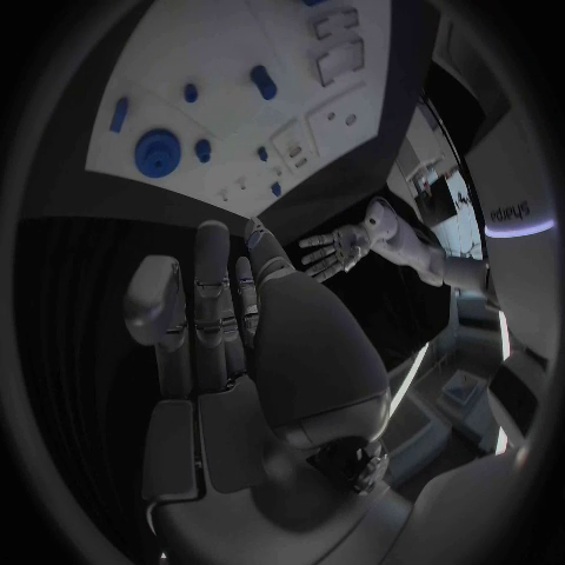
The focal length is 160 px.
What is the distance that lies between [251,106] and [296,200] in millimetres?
326

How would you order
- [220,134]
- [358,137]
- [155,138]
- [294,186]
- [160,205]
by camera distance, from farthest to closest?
1. [294,186]
2. [358,137]
3. [160,205]
4. [220,134]
5. [155,138]

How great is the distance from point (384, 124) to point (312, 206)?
333 millimetres

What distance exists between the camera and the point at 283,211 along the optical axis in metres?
0.489

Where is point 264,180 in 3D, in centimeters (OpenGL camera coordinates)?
(-3.2, 17.5, -31.5)

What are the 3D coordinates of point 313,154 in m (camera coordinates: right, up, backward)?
(0.074, 0.216, -0.290)

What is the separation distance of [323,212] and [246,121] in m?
0.530

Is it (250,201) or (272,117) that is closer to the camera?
(272,117)

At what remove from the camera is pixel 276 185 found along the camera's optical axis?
0.337 meters

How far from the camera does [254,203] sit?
37.5 centimetres

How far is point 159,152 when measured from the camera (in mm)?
131

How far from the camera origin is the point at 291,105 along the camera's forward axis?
17.6 cm

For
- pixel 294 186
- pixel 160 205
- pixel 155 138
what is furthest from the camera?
pixel 294 186

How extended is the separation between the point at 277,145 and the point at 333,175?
0.807 feet

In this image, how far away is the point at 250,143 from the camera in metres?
0.214

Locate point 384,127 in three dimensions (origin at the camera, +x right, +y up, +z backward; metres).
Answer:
(0.255, 0.299, -0.262)

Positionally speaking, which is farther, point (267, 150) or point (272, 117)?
point (267, 150)

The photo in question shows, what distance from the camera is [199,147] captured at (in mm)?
170

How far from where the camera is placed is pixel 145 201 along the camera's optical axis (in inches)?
7.82

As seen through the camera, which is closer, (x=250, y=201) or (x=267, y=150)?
(x=267, y=150)

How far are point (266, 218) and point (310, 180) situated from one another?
0.166 metres

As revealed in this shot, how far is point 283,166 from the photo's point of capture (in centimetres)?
29.6

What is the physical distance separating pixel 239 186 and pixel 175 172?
0.133 m
